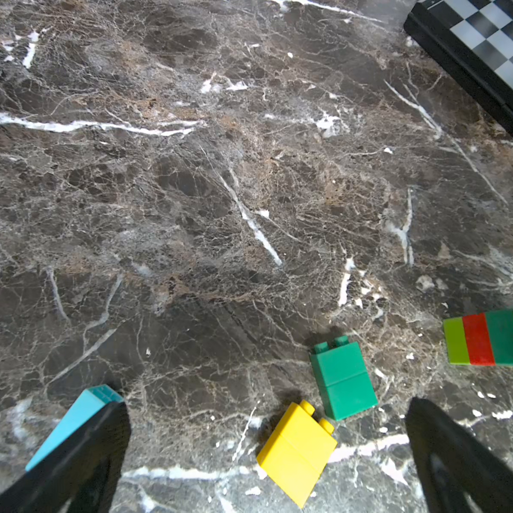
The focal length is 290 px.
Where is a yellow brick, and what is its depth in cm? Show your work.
Position in the image: (298, 449)
Opposite edges: (271, 434), (323, 467)
Apparent span = √((323 - 271)² + (467 - 434)²) = 62 px
Actual span ≈ 3.5 cm
Distance from the camera = focal length · actual span / apparent span = 290 · 3.5 / 62 = 16.4 cm
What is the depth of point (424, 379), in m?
0.21
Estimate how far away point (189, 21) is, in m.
0.29
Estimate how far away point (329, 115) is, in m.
0.28
